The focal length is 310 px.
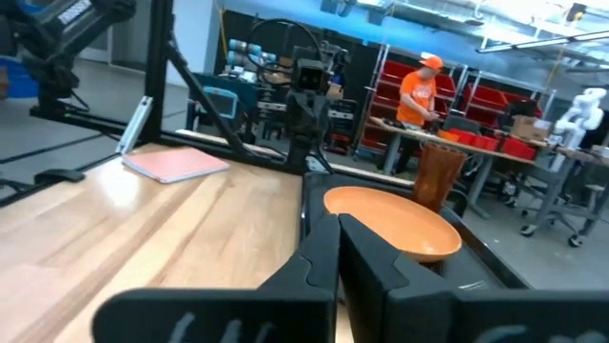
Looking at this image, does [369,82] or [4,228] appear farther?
[369,82]

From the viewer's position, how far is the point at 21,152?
8.187ft

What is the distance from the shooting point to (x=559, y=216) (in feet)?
10.815

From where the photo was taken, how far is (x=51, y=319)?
25.2 centimetres

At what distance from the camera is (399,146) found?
3309mm

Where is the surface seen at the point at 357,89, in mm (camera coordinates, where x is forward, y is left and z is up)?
(3865, -655, 1040)

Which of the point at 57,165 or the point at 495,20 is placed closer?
the point at 57,165

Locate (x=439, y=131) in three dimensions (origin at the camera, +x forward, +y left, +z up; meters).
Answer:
(3.241, -1.416, 0.422)

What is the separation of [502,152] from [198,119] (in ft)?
9.518

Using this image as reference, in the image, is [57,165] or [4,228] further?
[57,165]

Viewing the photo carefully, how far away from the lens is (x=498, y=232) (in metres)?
2.898

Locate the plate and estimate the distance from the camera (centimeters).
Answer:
(395, 221), 58.4 centimeters

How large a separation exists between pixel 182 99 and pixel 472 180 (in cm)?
342.2

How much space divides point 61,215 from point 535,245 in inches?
136.97

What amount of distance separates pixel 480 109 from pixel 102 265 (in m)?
4.269

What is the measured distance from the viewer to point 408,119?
323.2 centimetres

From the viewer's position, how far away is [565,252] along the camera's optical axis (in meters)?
2.816

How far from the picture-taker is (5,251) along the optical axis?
310 millimetres
